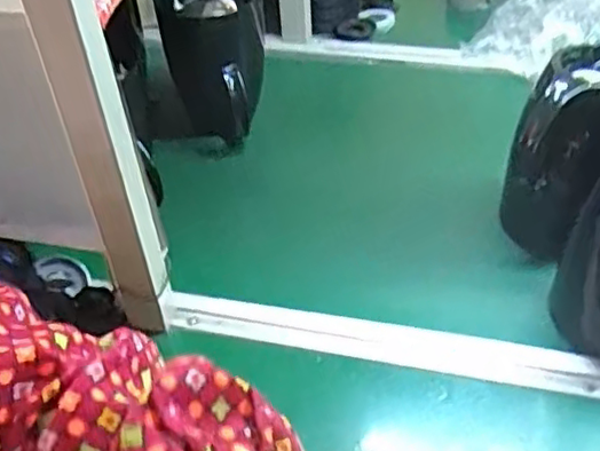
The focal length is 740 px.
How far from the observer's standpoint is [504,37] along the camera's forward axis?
3.498 ft

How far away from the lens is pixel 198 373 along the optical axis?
0.268m

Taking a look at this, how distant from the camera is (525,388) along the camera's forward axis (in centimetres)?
66.8

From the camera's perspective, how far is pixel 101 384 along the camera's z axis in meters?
0.277

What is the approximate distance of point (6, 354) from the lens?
0.934ft

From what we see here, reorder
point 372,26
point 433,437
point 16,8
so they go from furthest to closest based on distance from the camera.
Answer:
point 372,26, point 433,437, point 16,8

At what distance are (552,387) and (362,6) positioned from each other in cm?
76.7

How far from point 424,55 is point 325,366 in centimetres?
57.5

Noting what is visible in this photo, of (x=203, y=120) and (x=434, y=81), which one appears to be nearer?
(x=203, y=120)

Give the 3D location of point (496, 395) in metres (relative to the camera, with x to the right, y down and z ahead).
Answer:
(0.178, 0.154, 0.665)

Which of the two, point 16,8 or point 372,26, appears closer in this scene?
point 16,8

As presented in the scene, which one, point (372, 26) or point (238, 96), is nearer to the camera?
point (238, 96)

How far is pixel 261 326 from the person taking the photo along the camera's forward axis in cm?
72.6

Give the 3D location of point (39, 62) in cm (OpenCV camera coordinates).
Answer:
(-20.8, -13.0, 58.9)

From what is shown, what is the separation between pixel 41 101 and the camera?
2.059 ft

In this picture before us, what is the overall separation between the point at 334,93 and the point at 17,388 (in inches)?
33.82

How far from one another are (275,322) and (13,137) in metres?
0.301

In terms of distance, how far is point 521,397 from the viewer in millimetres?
661

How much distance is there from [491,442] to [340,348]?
0.163 metres

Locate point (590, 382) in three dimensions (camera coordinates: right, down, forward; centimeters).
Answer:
(26.3, 14.2, 66.3)

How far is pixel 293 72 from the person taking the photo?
3.591 feet

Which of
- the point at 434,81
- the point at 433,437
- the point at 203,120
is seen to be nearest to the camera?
the point at 433,437

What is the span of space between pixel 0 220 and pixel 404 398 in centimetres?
43.7
